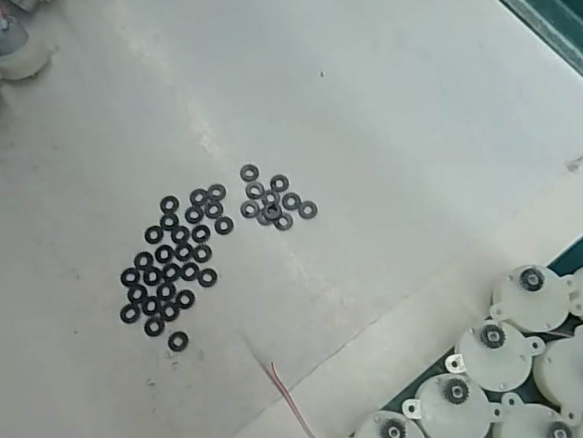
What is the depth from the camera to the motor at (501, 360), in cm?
23.6
